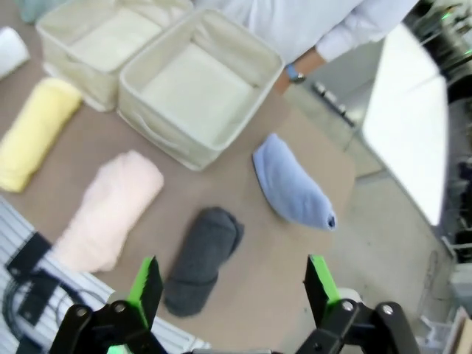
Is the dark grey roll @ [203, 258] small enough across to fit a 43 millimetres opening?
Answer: nope
